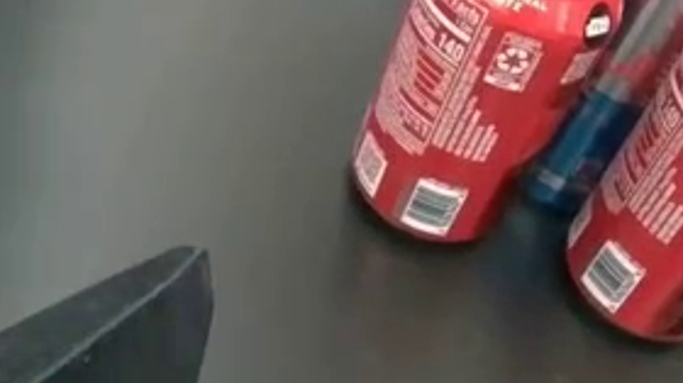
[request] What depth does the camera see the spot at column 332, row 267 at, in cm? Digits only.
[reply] 29.0
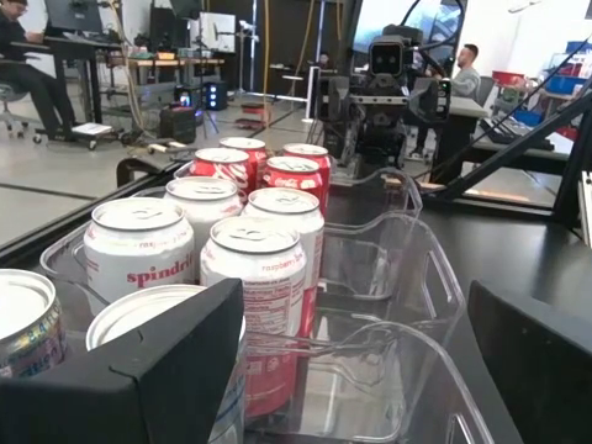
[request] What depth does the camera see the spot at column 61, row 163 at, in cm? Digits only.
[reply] 315.5
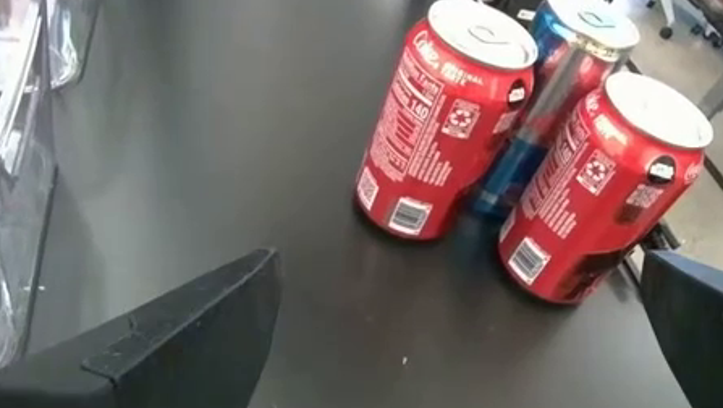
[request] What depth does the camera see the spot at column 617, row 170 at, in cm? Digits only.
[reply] 22.2
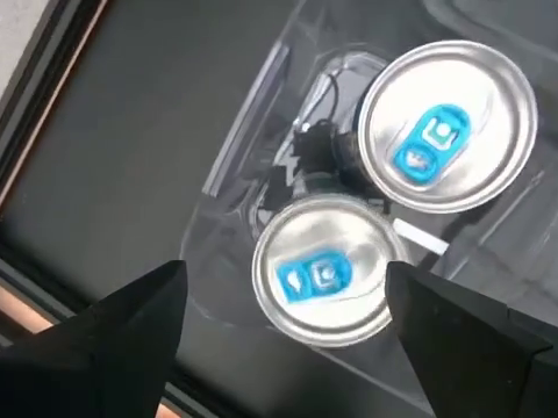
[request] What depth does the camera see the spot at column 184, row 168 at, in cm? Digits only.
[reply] 26.9
